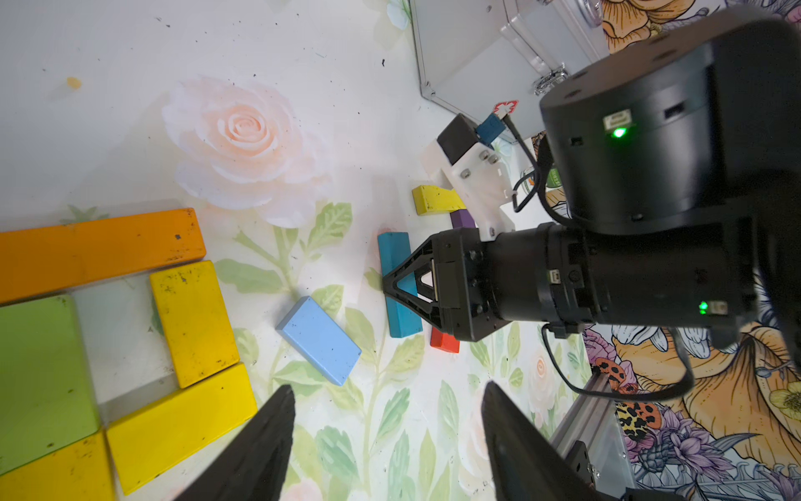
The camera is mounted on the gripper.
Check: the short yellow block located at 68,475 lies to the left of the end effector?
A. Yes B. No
A.
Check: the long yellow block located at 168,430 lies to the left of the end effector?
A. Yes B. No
A.
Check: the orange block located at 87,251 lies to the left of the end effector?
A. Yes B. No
A.
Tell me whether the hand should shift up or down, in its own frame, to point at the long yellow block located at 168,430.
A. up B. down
B.
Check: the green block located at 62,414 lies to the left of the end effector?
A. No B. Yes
B.
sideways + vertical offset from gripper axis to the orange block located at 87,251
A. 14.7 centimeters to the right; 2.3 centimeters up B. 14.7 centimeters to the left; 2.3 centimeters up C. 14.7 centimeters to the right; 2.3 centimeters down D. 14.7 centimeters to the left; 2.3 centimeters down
B.
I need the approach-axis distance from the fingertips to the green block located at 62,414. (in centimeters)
1.4 centimeters
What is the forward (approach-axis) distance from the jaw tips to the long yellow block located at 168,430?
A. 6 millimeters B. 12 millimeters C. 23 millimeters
C.
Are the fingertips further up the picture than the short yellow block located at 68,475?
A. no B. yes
B.
